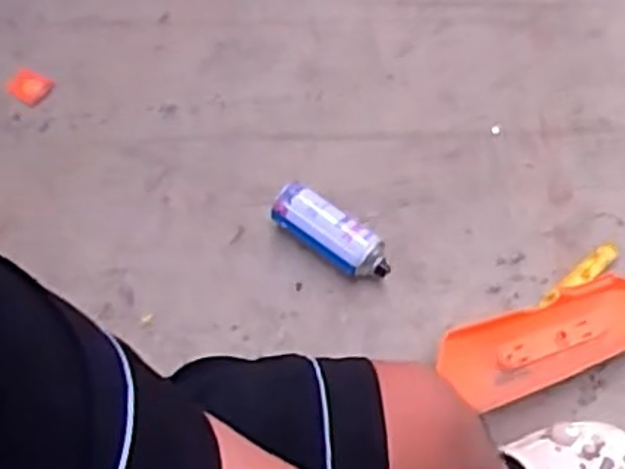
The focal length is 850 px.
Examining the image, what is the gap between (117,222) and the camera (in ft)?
4.162

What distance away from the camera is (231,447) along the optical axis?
314 millimetres

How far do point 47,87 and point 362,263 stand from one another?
579 mm

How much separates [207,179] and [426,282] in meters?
0.364

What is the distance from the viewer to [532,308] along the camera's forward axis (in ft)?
3.842

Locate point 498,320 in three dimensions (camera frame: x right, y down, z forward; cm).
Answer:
(24.8, 11.4, 113.2)

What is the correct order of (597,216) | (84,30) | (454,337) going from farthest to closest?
1. (84,30)
2. (597,216)
3. (454,337)

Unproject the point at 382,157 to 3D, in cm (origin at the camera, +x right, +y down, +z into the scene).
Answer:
(10.8, -11.9, 131.2)

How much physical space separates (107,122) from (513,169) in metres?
0.630

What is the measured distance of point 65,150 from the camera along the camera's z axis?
1.319 metres

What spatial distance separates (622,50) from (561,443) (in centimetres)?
70.7

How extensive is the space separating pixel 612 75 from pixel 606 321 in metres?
0.453

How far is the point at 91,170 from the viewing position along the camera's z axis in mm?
1307

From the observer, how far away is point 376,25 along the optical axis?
1.419m

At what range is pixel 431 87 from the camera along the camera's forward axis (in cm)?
136.1

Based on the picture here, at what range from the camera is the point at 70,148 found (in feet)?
4.332

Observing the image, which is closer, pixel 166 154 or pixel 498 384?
pixel 498 384

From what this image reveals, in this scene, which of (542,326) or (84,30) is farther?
(84,30)

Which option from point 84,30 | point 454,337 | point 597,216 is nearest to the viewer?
point 454,337

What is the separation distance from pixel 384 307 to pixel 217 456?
89.8cm

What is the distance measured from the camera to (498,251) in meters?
1.228

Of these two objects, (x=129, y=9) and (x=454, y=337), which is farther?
(x=129, y=9)

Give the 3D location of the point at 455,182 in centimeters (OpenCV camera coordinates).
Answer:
(21.8, -7.9, 129.2)
